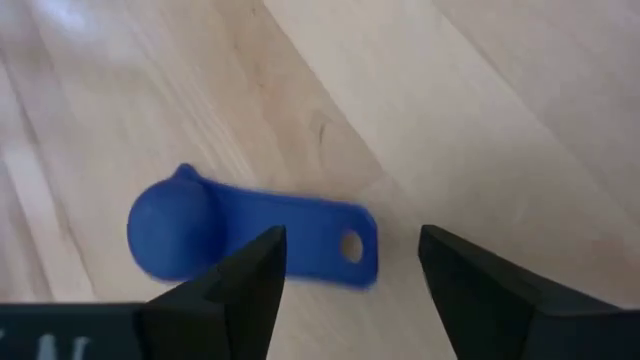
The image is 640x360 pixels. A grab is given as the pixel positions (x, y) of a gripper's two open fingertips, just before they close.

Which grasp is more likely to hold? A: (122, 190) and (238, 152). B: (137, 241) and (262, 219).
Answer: B

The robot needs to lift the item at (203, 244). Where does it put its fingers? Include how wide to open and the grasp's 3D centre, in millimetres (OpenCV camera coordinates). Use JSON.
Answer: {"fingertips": [[202, 323], [211, 136]], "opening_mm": 83, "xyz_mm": [-50, 22, 141]}

